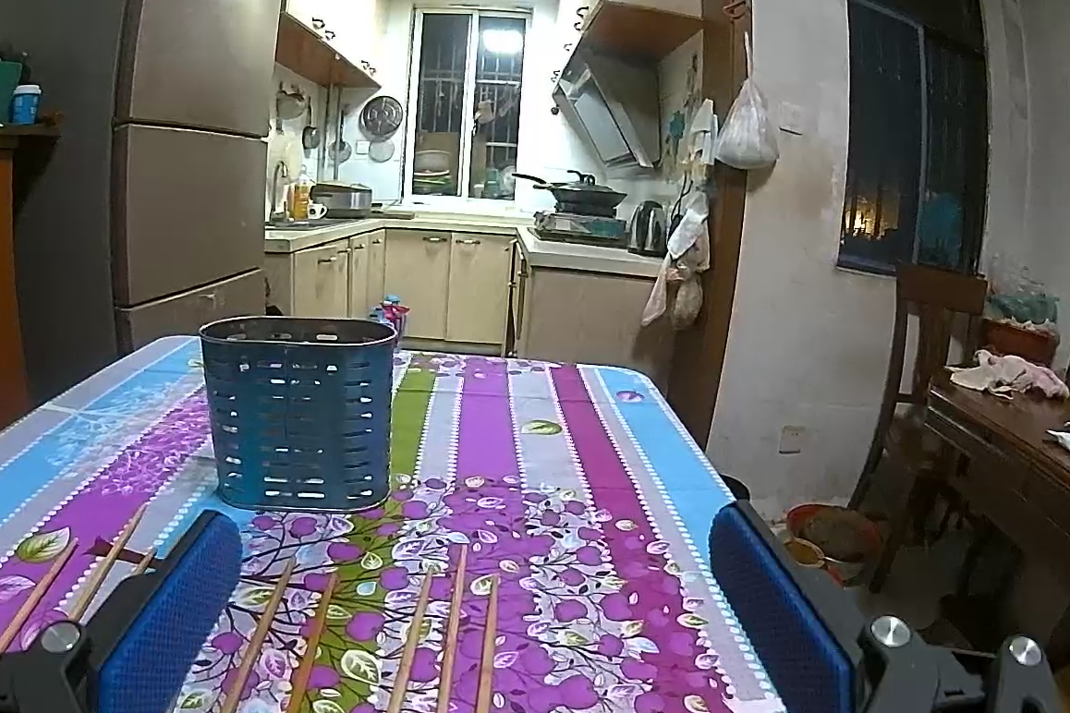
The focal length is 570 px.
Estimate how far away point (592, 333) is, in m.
1.86
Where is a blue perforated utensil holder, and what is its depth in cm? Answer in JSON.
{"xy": [296, 392], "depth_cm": 39.8}
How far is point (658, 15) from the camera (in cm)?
161.0
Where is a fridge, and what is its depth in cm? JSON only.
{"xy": [141, 0], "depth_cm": 76.1}
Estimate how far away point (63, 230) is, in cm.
89.6
